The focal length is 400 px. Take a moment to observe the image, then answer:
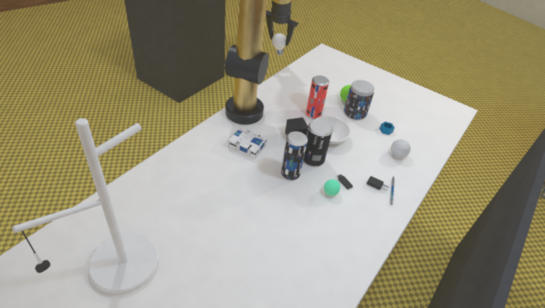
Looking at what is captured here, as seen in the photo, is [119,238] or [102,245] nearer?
[119,238]

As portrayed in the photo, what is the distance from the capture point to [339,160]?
3.742 ft

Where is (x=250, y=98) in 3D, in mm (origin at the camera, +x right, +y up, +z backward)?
(-64, 165, -1177)

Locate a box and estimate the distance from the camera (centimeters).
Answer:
(247,143), 111.2 centimeters

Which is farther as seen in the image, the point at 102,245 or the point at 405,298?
the point at 405,298

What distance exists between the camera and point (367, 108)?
49.54 inches

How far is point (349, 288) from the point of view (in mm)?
854

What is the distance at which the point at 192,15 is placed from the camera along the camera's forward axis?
2.092m

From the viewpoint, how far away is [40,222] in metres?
0.607

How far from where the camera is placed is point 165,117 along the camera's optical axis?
7.375 ft

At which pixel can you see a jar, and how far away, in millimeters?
(358, 99), 1226 millimeters

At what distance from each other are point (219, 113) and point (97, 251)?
0.557 meters

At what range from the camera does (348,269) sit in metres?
0.888

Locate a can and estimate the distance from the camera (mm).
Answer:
(294, 155), 997 mm

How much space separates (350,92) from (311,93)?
0.128 metres

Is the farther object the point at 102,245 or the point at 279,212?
the point at 279,212

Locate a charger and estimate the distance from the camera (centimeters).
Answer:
(376,183), 106.5 centimeters

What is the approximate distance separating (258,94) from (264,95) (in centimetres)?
2.1

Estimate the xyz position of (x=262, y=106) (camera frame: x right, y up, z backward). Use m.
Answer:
(-0.031, 0.148, -1.233)

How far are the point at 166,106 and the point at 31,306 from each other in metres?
1.664

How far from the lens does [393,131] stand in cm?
124.7
